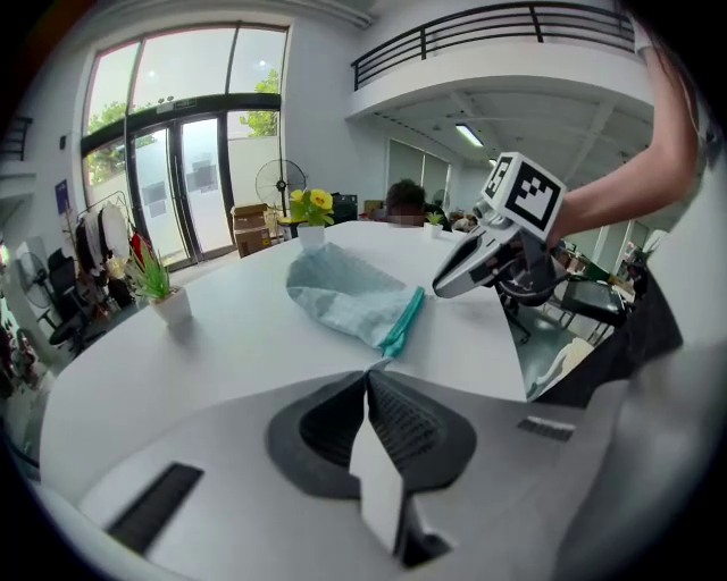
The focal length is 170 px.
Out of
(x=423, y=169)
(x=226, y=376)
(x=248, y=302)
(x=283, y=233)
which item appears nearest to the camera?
(x=226, y=376)

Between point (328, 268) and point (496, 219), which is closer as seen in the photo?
point (496, 219)

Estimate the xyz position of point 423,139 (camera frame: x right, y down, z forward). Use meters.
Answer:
(1.604, -4.076, 3.655)

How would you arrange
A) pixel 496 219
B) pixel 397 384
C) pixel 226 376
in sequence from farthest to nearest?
pixel 496 219, pixel 226 376, pixel 397 384

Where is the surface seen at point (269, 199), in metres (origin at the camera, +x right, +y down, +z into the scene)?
(-1.534, -1.440, 2.385)

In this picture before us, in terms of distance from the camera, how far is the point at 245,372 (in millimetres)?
139

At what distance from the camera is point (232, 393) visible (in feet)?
0.390

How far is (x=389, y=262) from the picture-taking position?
37.5 centimetres

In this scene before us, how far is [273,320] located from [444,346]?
21.4cm

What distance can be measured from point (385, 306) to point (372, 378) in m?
0.118

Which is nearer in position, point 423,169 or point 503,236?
point 503,236

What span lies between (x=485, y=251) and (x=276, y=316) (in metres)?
0.271

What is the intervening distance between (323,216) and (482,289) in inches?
15.00

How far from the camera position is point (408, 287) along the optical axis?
0.276 metres

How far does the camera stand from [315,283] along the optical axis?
226mm

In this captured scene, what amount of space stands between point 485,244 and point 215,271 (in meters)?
0.522

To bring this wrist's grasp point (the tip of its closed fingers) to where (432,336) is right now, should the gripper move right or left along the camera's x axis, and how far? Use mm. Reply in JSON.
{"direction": "right", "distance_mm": 72}

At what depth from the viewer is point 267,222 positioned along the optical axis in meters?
2.425

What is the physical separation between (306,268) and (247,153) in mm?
3406

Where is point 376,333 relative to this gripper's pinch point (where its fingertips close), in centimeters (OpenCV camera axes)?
(0.5, -0.4, 6.9)

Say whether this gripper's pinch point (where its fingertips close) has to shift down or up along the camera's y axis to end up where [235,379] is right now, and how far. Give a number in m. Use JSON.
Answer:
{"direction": "down", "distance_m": 0.036}

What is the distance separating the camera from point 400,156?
3.572 m

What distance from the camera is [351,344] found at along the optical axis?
181 mm

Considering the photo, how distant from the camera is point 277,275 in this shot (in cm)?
31.8

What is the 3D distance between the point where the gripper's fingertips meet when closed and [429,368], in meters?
0.076

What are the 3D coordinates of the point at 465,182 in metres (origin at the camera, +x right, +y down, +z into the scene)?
(3.327, -3.496, 4.635)
